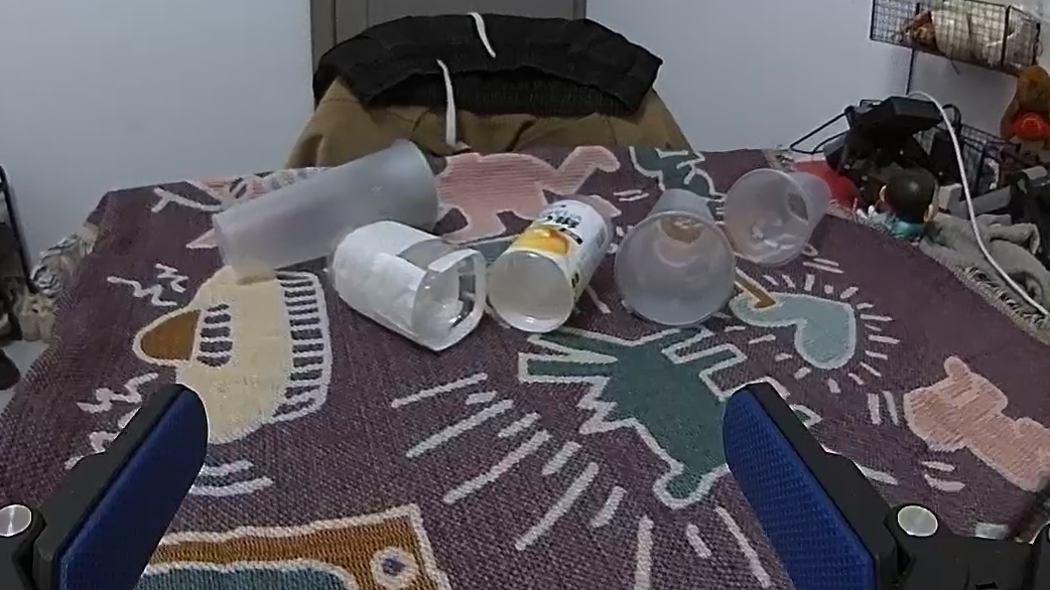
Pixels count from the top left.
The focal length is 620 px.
If I add a logo on one half, which half keeps it off the tall frosted cup near 324,216, left or right?
Right.
Which side, left or right, should the arm veer to avoid clipping the tall frosted cup near 324,216?
Right.
